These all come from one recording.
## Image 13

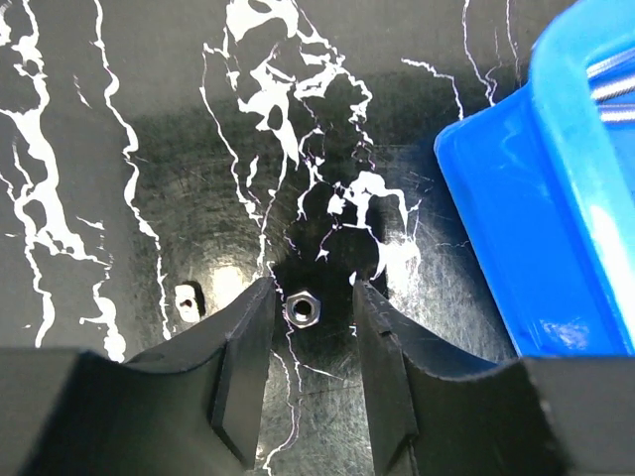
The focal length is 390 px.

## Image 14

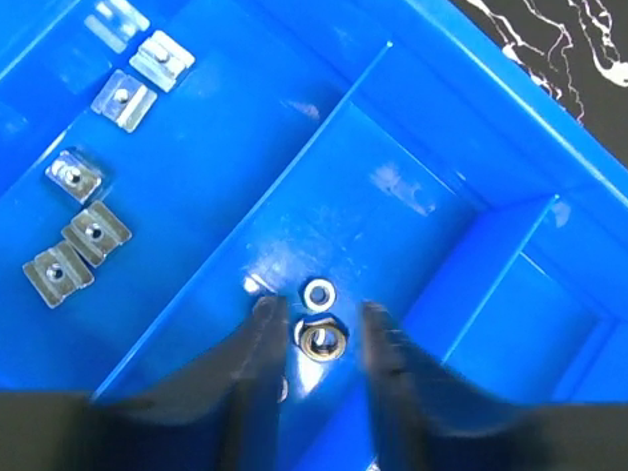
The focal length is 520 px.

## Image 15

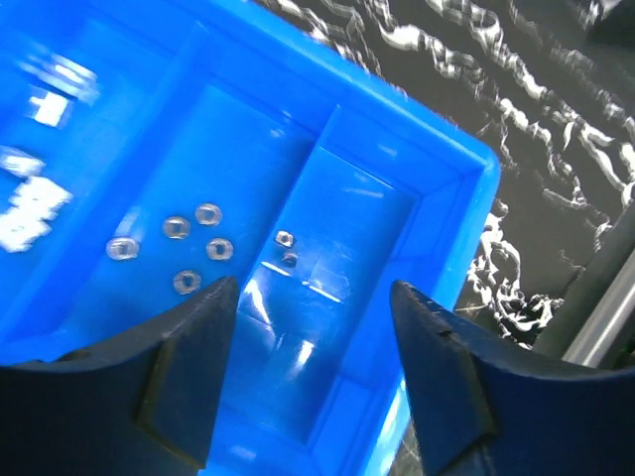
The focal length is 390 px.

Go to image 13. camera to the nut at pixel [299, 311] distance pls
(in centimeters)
~15.7 cm

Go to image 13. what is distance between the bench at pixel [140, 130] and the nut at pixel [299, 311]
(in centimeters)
~9.7 cm

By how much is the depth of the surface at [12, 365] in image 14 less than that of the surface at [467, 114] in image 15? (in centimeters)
10.1 cm

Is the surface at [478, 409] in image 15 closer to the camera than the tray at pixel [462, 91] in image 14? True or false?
true

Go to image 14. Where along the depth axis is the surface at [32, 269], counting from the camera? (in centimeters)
~20.0 cm

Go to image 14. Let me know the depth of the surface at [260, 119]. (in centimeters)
~22.5 cm

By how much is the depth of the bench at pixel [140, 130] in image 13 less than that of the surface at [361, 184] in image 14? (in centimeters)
7.7 cm

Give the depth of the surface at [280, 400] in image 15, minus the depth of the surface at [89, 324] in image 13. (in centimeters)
7.5 cm

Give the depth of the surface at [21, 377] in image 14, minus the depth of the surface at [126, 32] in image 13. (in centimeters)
4.9 cm

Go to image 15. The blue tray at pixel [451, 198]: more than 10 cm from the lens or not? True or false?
true

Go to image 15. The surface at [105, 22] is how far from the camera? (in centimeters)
~23.5 cm

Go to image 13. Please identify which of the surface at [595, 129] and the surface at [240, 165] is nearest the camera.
the surface at [595, 129]

